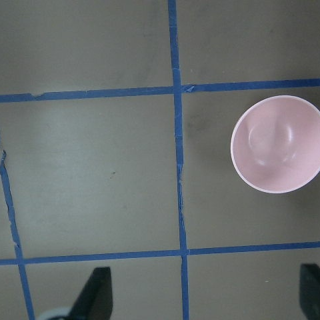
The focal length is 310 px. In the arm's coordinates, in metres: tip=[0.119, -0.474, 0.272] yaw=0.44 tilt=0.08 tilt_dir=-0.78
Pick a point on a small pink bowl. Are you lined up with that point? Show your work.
Small pink bowl: pixel (280, 144)
Where the gripper would land: (184, 167)
Offset right in the image ≈ 0.130 m
Offset up in the image ≈ 0.028 m
Image right, in the arm's axes = (cos(yaw), sin(yaw)) = (cos(0.44), sin(0.44)) = (0.905, 0.426)
Image up, in the arm's axes = (-sin(yaw), cos(yaw)) = (-0.426, 0.905)
Move = offset right × image right + offset up × image up = 0.130 × (0.905, 0.426) + 0.028 × (-0.426, 0.905) = (0.106, 0.081) m
Goal = tip + move = (0.119, -0.474) + (0.106, 0.081) = (0.225, -0.393) m
Length of the move = √(0.106² + 0.081²) = 0.133 m
Lined up (within 0.02 m)? 0.133 ≥ 0.02, so no
